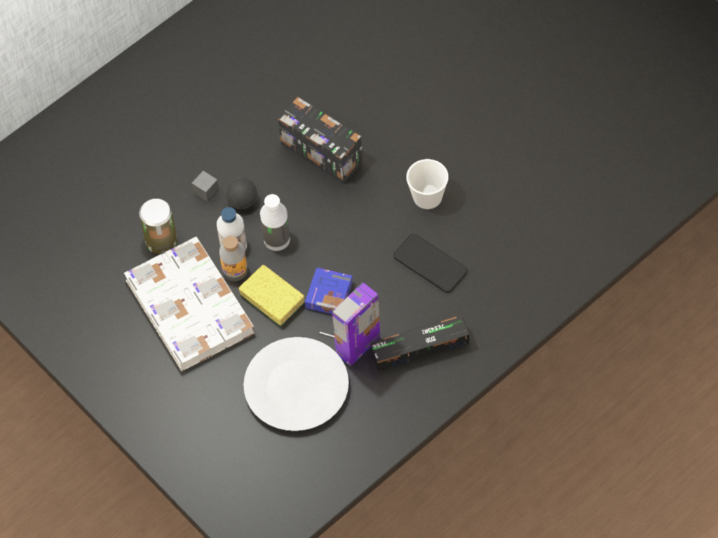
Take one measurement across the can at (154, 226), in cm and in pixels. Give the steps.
Physical size: about 6.5 cm
Edge pixels: (142, 229), (174, 222)
Size in the image = sqrt((174 - 142)^2 + (229 - 222)^2) = 33 px
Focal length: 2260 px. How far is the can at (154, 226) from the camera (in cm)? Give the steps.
Distance from the camera = focal length * physical size / size in the image = 2260 * 6.5 / 33 = 445.2 cm
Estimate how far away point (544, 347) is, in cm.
521.0
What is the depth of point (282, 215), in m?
4.571
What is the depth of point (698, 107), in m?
4.806
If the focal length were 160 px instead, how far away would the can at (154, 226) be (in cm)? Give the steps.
Distance from the camera = focal length * physical size / size in the image = 160 * 6.5 / 33 = 31.5 cm
